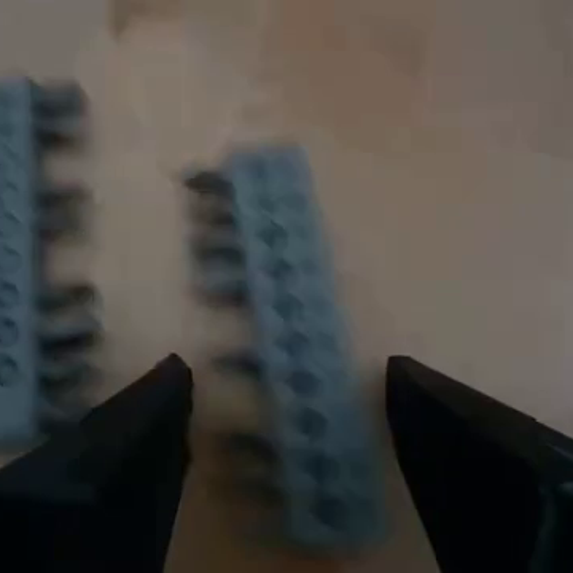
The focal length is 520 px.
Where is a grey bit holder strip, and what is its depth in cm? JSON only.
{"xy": [258, 252], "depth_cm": 10.9}
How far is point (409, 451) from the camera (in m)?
0.093
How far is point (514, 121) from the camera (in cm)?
12.6
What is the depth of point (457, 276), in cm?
11.5
